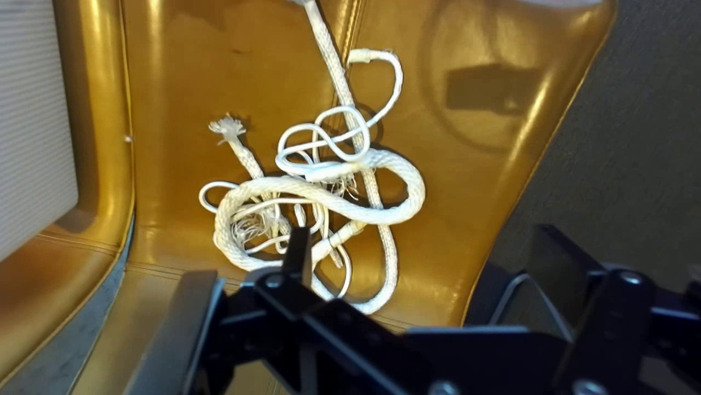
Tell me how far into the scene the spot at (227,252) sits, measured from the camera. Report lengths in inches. 19.0 inches.
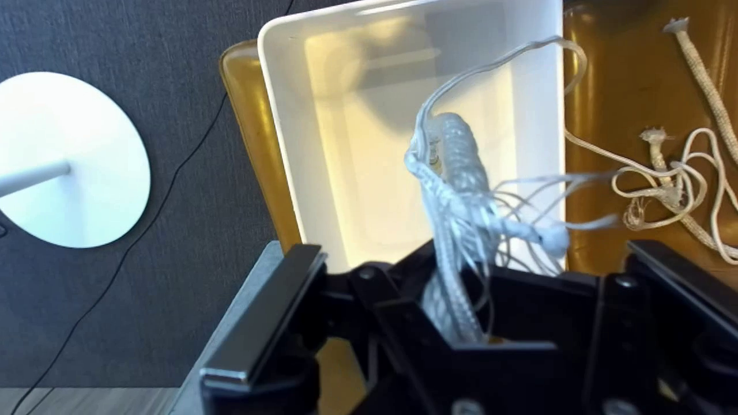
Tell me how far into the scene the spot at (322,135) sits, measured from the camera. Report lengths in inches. 24.1 inches.
